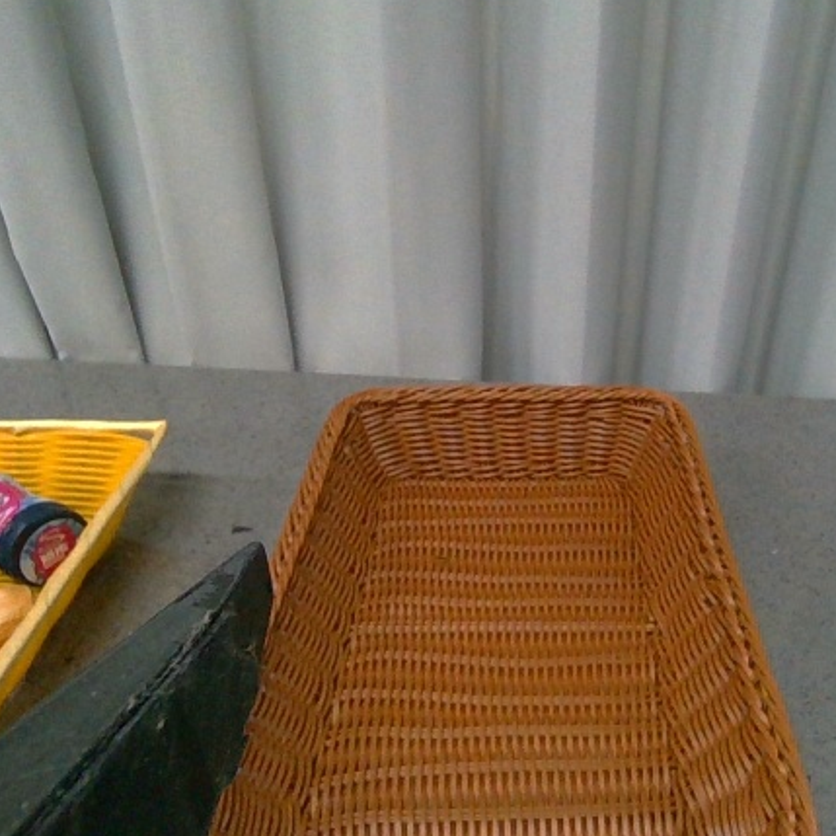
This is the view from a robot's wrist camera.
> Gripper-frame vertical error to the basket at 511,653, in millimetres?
down 263 millimetres
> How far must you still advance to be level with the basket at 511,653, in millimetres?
214 millimetres
